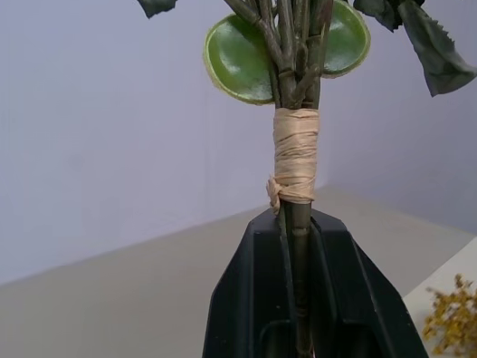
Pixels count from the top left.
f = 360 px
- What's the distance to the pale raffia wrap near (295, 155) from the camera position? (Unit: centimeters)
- 8.8 centimeters
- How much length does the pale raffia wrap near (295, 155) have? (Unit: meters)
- 0.023 meters
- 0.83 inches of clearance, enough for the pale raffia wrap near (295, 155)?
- Yes
